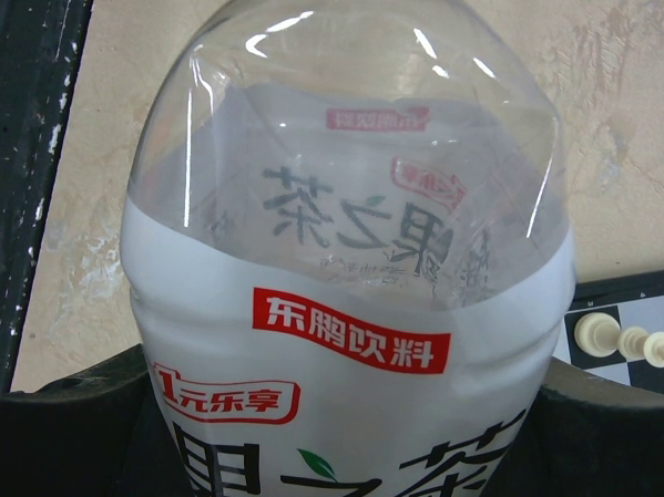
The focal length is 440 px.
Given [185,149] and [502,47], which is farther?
[502,47]

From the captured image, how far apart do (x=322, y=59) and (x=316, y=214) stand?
0.315 feet

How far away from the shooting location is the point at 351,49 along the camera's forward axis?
0.271 meters

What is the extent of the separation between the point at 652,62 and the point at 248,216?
0.949 feet

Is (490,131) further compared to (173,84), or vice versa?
(490,131)

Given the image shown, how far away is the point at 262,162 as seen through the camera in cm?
26.3

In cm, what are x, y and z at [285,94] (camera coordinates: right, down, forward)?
(-2.8, -9.4, 26.7)

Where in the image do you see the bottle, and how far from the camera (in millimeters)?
(348, 312), 55 millimeters

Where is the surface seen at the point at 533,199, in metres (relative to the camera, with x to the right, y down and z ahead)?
(0.134, -0.032, 0.286)

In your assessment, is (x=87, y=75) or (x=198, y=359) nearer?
(x=198, y=359)

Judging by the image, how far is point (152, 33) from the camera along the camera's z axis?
10.62 inches

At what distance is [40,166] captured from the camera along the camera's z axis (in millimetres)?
260

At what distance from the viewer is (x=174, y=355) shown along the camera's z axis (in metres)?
0.064

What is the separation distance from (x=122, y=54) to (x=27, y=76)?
56mm

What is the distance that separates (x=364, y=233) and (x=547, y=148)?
0.443 feet

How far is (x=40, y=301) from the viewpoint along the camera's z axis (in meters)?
0.259

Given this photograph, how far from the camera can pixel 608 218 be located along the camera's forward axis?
28.2cm

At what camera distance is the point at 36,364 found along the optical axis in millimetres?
257
